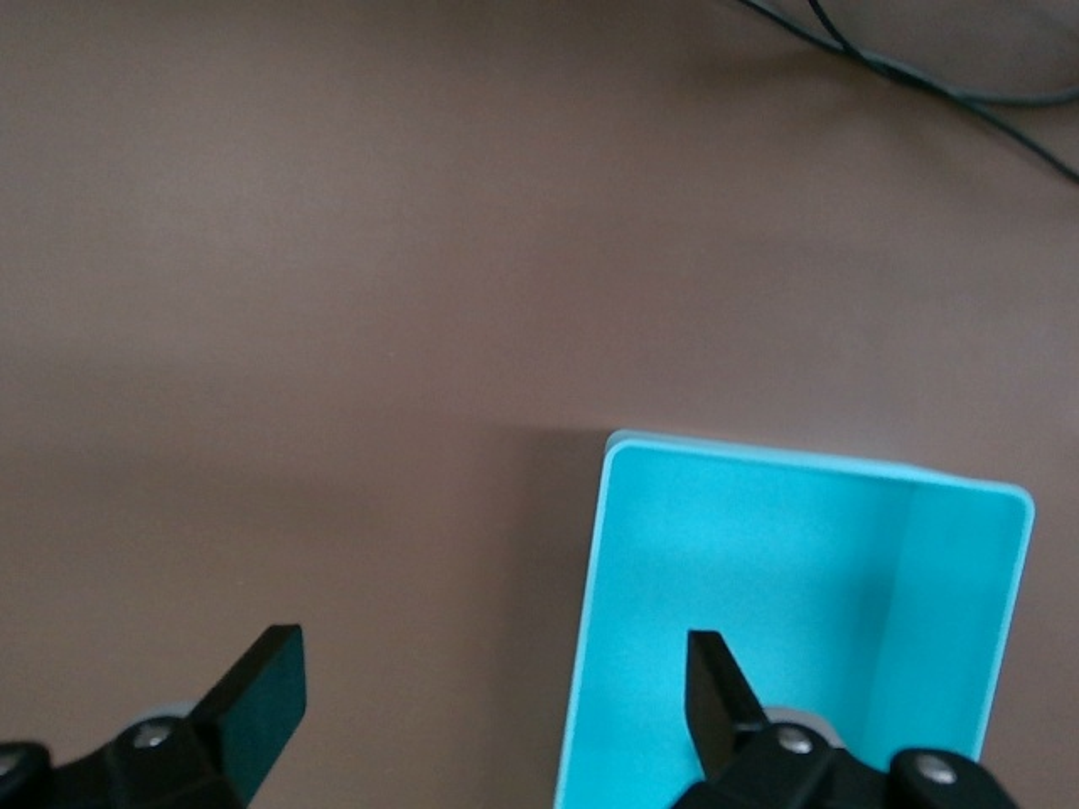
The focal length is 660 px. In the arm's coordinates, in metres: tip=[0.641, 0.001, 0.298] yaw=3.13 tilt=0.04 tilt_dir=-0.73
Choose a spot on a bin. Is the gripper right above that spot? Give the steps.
Bin: at (794, 592)
Spot straight below the gripper: (536, 453)
Gap right in the picture ≈ 0.183 m
Gap up in the picture ≈ -0.103 m
Picture right, in the arm's axes = (cos(yaw), sin(yaw)) = (cos(3.13), sin(3.13)) = (-1.000, 0.012)
Picture up, in the arm's axes = (-sin(yaw), cos(yaw)) = (-0.012, -1.000)
Move = gap right × picture right + gap up × picture up = 0.183 × (-1.000, 0.012) + (-0.103) × (-0.012, -1.000) = (-0.182, 0.105) m
Target = tip + move = (0.641, 0.001) + (-0.182, 0.105) = (0.459, 0.106) m
Length of the move = √((-0.182)² + 0.105²) = 0.210 m
Lined up (within 0.02 m)? 0.210 ≥ 0.02, so no
